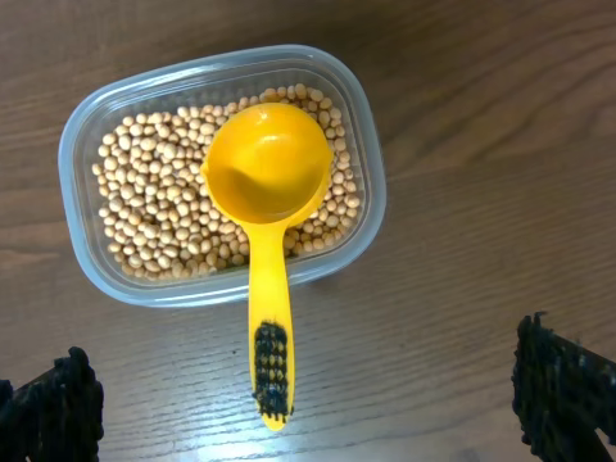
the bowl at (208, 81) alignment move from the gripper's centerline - 1.7 inches left / 2.0 inches up
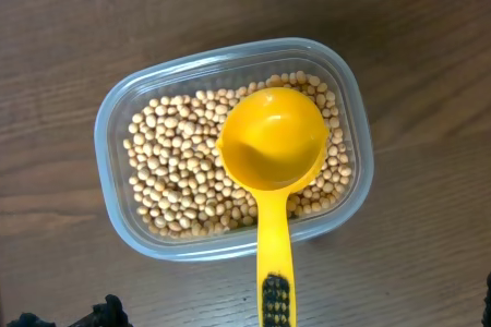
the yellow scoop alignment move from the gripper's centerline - 0.6 inches left / 0.3 inches up
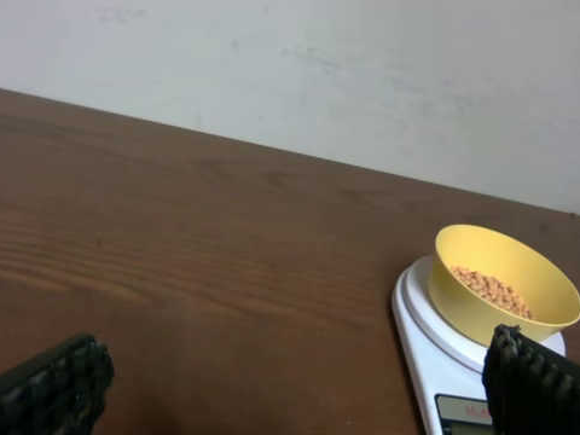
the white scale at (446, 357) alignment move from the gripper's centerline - 4.5 inches right / 6.2 inches down
